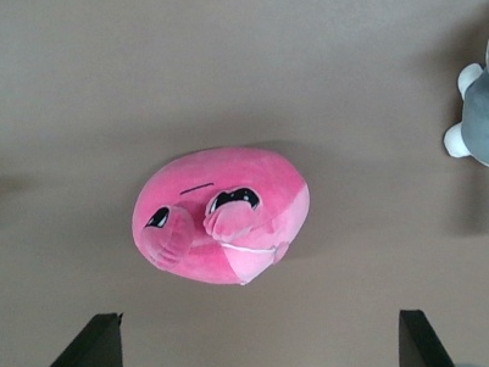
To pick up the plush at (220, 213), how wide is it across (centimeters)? 17.6 centimeters.
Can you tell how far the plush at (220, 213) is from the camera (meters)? 0.393 meters.
